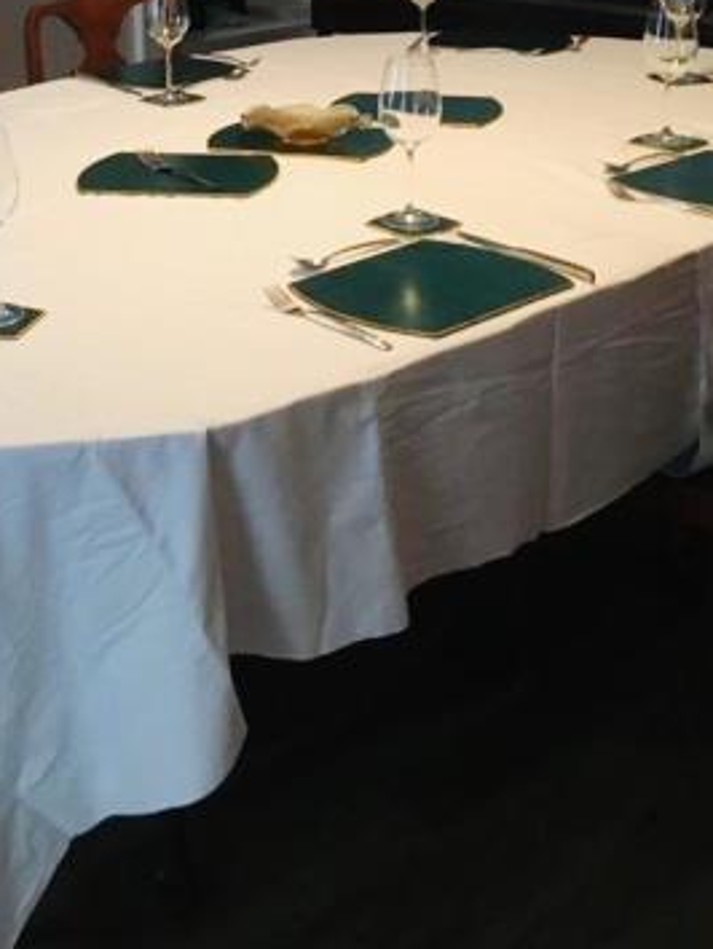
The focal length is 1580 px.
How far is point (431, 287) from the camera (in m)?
1.814
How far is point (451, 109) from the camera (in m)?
2.698
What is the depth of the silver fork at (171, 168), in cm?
233.2
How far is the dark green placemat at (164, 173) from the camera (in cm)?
231.2
